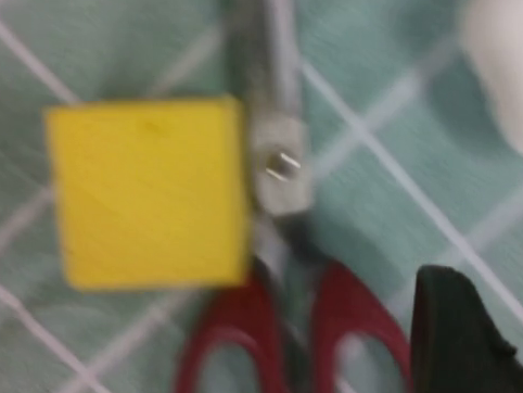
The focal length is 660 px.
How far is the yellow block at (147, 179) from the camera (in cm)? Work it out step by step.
Actual size ≈ 3.6 cm
Edges: (144, 102), (152, 286)
Size in pixels = sqrt((152 - 144)^2 + (286 - 102)^2) = 184 px
Depth = focal length * actual size / size in pixels = 660 * 3.6 / 184 = 12.9 cm
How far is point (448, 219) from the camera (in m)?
0.168
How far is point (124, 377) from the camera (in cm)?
17.4
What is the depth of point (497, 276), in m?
0.170
